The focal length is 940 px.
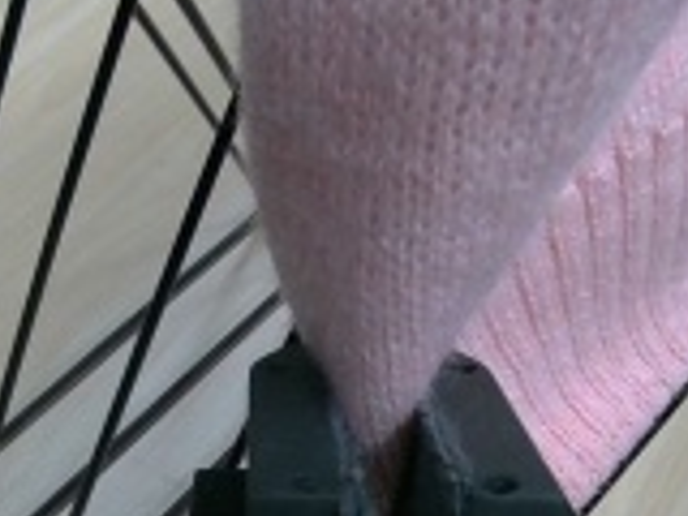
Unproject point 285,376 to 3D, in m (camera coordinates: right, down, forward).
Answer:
(-0.007, 0.013, 0.105)

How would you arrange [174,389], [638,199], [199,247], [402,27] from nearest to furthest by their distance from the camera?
[402,27] < [638,199] < [174,389] < [199,247]

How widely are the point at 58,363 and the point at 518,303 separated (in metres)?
0.242

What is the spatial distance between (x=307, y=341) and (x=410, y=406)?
13 mm

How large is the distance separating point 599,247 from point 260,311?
0.789 feet

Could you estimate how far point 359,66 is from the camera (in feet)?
0.256

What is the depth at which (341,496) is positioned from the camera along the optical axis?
80 millimetres

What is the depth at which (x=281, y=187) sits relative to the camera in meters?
0.088

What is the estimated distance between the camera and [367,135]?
81 mm

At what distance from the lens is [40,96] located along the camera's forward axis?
415 millimetres

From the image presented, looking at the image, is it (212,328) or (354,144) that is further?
(212,328)

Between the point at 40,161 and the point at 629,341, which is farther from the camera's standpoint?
the point at 40,161

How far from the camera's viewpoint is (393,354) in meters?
0.094

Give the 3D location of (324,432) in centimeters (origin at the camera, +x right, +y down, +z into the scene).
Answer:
(-0.2, 1.7, 9.0)

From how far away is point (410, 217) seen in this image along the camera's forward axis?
3.34 inches

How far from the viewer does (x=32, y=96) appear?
1.358 ft

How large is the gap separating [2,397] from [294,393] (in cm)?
16.2

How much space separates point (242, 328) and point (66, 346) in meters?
0.066

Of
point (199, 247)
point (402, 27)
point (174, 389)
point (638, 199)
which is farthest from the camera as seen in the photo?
point (199, 247)

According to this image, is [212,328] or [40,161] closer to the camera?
[212,328]

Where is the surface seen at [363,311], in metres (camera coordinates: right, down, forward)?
(0.002, 0.005, 0.092)

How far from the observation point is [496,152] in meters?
0.081

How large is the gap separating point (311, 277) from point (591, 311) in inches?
2.48
